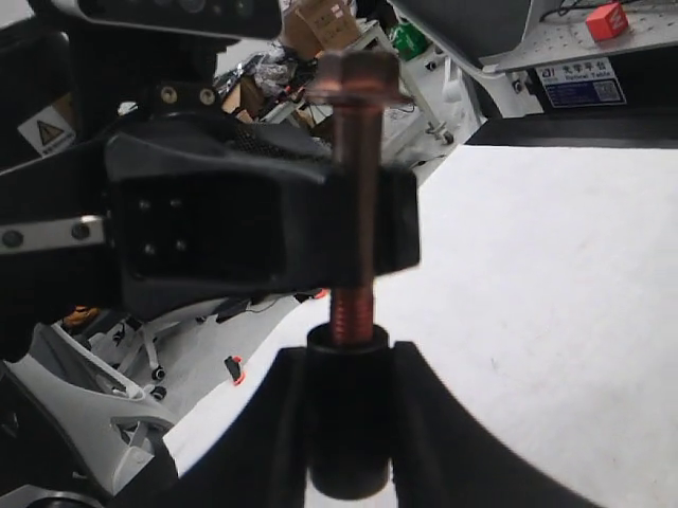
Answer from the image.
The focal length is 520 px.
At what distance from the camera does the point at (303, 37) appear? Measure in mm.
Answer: That's 1709 mm.
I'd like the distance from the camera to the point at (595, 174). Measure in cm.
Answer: Approximately 53.3 cm.
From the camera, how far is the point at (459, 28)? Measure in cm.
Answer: I'd say 106.9 cm.
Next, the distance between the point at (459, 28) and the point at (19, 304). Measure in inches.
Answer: Around 41.8 in.
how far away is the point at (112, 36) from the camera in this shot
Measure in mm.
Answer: That's 187 mm.
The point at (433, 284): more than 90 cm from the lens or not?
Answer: no
